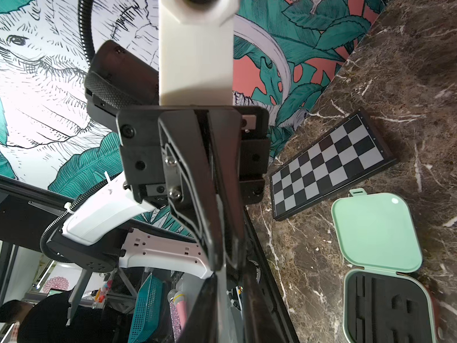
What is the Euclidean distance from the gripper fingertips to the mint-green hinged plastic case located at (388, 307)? ~12.5 inches
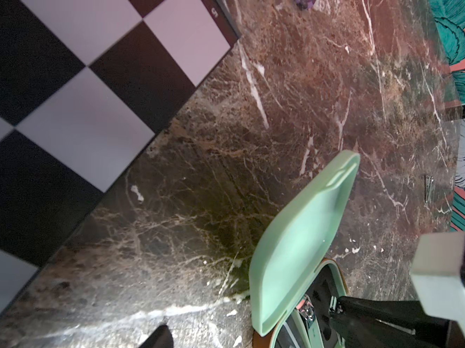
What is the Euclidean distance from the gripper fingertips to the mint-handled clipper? ~4.8 inches
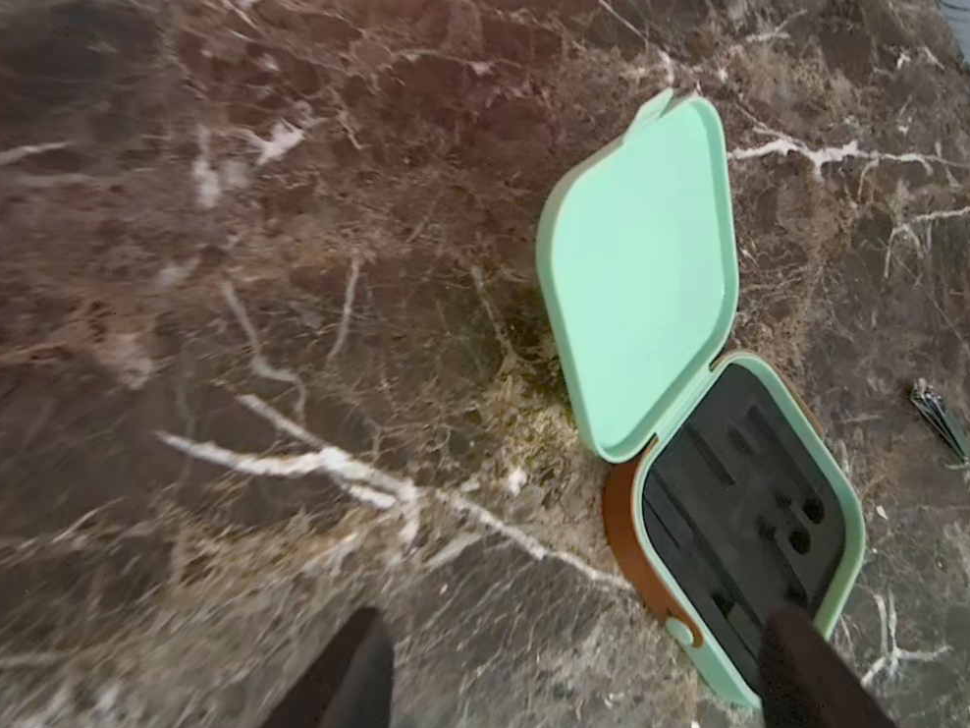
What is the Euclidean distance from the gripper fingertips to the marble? ~6.3 inches
